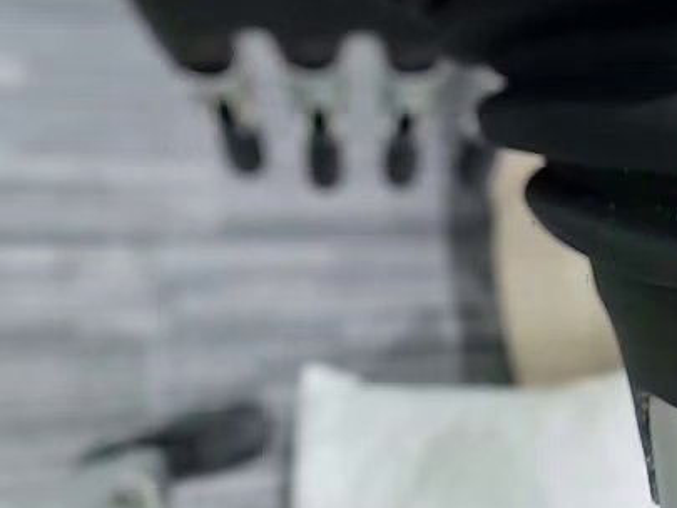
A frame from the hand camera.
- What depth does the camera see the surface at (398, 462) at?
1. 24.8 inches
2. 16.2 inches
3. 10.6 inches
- 2.
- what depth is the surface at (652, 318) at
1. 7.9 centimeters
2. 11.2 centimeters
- 1.
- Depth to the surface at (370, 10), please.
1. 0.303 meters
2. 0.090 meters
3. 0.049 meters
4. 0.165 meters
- 2.
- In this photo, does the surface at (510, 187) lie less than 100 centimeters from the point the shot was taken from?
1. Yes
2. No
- 1.
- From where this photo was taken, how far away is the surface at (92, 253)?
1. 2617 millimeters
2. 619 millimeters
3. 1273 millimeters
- 2.
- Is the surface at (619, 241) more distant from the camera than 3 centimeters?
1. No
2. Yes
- 2.
